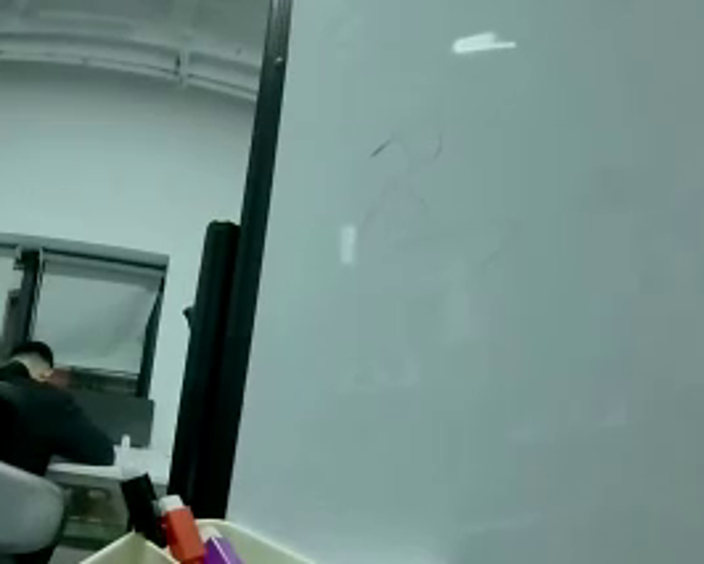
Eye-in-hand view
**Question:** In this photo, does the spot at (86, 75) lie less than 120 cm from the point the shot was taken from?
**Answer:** No

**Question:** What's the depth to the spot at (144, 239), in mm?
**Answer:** The spot at (144, 239) sits about 1986 mm away.

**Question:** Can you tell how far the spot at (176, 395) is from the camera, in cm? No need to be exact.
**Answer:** Estimated at 186 cm.

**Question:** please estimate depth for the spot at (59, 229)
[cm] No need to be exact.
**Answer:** Close to 178 cm.

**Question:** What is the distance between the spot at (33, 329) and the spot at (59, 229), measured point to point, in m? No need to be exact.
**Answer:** Best guess: 0.60 m.

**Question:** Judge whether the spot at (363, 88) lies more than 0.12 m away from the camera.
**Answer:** Yes

